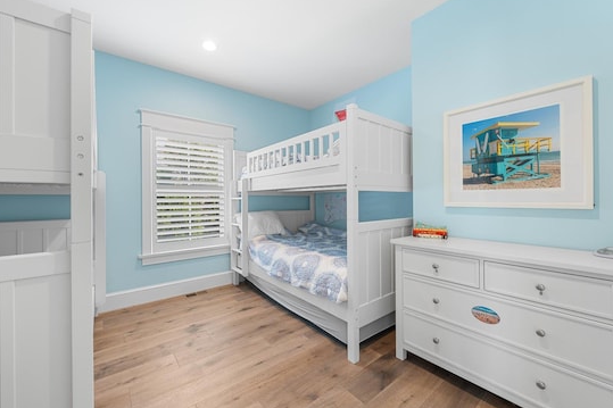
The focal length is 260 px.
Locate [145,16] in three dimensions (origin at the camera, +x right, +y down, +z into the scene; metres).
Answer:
(-1.32, -1.52, 1.95)

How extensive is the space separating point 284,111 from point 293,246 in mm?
2242

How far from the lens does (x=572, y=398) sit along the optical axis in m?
1.24

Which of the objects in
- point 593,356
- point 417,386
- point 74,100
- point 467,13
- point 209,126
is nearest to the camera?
point 74,100

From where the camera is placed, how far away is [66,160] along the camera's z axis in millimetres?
774

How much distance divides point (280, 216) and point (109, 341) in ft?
7.38

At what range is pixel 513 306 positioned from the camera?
1390 millimetres

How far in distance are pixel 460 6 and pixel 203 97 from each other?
2.63 m

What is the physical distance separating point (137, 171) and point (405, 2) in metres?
2.90

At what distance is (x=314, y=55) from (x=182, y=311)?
2921mm

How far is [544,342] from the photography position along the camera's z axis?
1311mm

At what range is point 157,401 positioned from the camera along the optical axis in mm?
1380

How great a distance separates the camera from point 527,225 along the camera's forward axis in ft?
5.55

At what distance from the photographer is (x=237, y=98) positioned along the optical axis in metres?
3.35

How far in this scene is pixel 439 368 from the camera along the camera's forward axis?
5.78 feet

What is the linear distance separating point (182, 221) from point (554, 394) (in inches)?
123

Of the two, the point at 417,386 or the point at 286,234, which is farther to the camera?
the point at 286,234

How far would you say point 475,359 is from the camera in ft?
4.96

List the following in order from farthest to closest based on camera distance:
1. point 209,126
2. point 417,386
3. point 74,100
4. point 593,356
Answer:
point 209,126, point 417,386, point 593,356, point 74,100

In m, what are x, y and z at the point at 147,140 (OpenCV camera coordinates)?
(-1.74, -0.69, 2.64)

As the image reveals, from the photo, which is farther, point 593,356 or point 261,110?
point 261,110

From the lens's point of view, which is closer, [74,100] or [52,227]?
[74,100]

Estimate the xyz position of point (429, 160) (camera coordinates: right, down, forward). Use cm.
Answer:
(95, -34, 212)
